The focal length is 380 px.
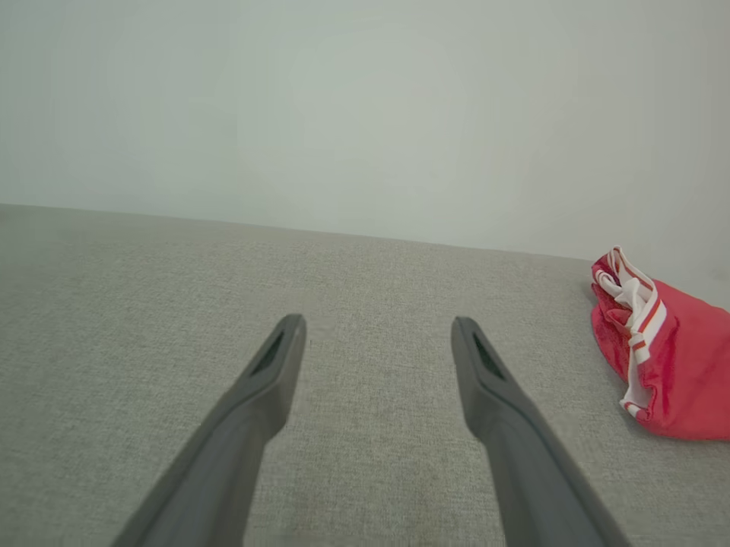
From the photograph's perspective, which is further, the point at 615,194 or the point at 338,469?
the point at 615,194

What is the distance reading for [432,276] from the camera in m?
0.358

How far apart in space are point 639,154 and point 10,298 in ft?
2.553

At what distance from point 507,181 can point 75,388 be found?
59.6 cm

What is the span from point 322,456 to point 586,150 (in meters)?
0.601

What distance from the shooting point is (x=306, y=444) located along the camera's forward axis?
0.195m

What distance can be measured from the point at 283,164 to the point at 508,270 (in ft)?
1.341

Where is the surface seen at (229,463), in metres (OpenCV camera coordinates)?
(-0.024, 0.033, 0.066)

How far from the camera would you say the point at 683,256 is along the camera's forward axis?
0.641 meters

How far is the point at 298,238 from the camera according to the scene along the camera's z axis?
1.378 feet

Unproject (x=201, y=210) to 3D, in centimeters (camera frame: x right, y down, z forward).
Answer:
(-29.0, -11.2, 67.6)

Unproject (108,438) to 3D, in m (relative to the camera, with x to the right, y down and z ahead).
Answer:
(-0.128, 0.083, 0.190)

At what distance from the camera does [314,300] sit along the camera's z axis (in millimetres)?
302

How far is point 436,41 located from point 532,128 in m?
0.192

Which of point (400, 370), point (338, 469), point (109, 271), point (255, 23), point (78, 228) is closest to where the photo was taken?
point (338, 469)

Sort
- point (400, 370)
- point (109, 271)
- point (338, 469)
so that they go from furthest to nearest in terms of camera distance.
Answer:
point (109, 271) > point (400, 370) > point (338, 469)

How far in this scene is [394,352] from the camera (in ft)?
0.839

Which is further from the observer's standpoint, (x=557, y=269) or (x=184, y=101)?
(x=184, y=101)

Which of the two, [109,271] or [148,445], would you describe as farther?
[109,271]

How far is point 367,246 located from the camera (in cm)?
41.2

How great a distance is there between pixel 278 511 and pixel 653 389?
22.3 centimetres

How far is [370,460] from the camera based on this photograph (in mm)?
190

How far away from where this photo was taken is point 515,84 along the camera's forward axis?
535 mm
